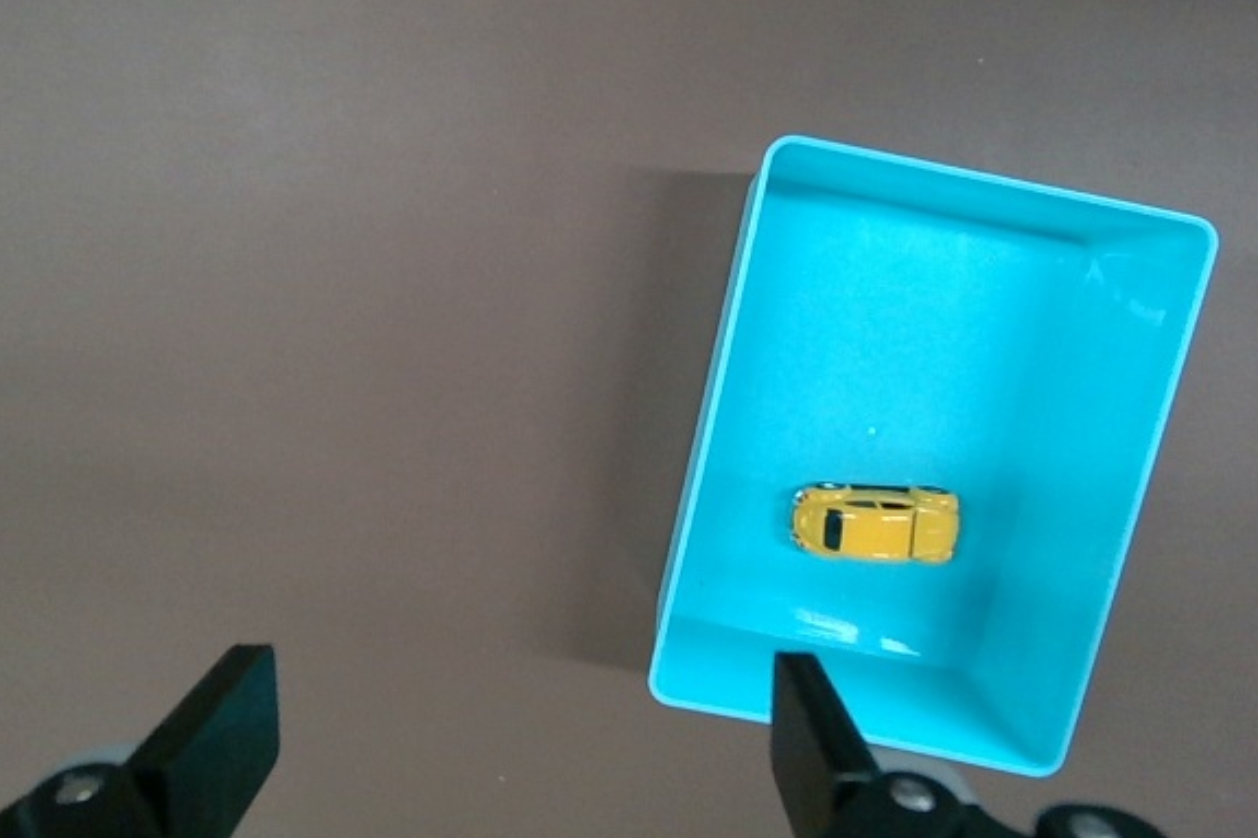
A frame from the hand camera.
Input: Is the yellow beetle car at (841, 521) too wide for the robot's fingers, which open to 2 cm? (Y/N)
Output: Y
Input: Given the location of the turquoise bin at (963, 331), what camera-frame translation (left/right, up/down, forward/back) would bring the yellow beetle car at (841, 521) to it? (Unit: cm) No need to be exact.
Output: 8 to the right, 12 up, 2 forward
